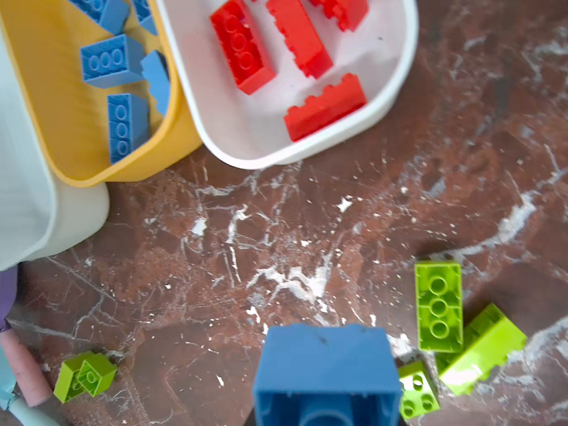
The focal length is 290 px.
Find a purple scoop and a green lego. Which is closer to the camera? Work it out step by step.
Purple scoop: at (1, 281), depth ~ 38.3 cm
Green lego: at (437, 276), depth ~ 21.7 cm
Depths: 21.7 < 38.3
Answer: green lego
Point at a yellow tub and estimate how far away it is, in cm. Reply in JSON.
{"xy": [46, 30], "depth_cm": 29.8}
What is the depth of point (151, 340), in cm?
33.9
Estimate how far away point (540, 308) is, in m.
0.219
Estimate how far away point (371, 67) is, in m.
0.234
